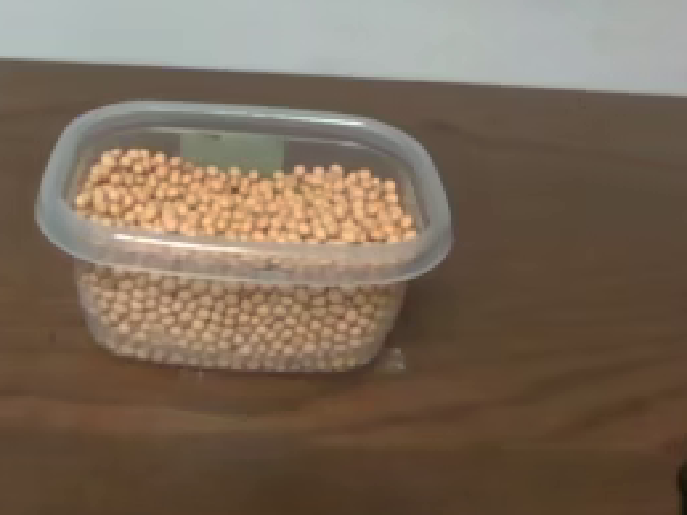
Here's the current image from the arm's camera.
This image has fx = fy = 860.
<question>How far into the scene is the surface at (11, 73), counting from the camera? In inches, please. Format: JSON</question>
<answer>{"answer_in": 21.7}</answer>
<question>does the surface at (88, 184) exceed 32 inches in distance from the camera
Format: JSON</question>
<answer>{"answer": false}</answer>
<question>Is the surface at (417, 65) nearer to the camera than the surface at (462, 380), or the other way round? Format: JSON</question>
<answer>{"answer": "surface at (462, 380)"}</answer>
<question>At what distance from the camera does the surface at (271, 288) appear? In inches, please. Format: JSON</question>
<answer>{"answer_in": 12.3}</answer>
<question>What's the z-distance of the surface at (385, 367) from the camera? In inches, please. Format: JSON</question>
<answer>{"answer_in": 14.4}</answer>
<question>How far from the surface at (462, 380) is the surface at (88, 184)? In inches, please. Format: JSON</question>
<answer>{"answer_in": 6.8}</answer>
<question>How far back from the lens is the surface at (322, 232)? In inches, please. Format: JSON</question>
<answer>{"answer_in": 13.4}</answer>
